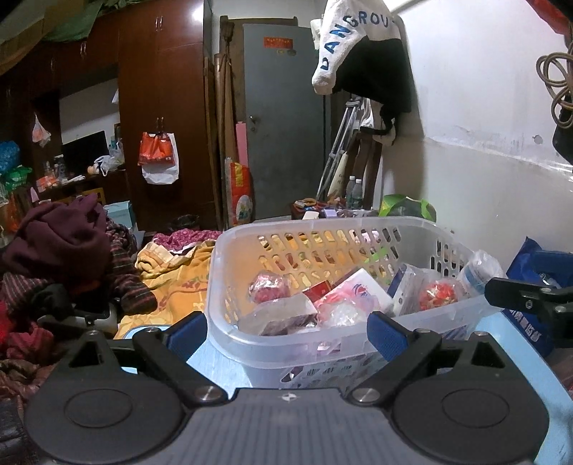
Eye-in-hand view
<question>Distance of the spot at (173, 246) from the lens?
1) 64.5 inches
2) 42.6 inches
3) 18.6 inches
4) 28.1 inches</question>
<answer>2</answer>
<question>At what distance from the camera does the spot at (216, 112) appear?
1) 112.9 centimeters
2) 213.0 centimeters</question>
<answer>2</answer>
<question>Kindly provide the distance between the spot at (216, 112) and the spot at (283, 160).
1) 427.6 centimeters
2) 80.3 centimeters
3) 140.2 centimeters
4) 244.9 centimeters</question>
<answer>2</answer>
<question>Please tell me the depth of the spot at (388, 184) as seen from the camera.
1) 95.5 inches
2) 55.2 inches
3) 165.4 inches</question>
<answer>2</answer>
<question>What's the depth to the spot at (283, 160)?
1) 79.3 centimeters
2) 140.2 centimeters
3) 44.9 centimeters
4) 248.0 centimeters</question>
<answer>4</answer>
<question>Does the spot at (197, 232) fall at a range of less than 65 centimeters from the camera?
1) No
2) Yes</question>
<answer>1</answer>
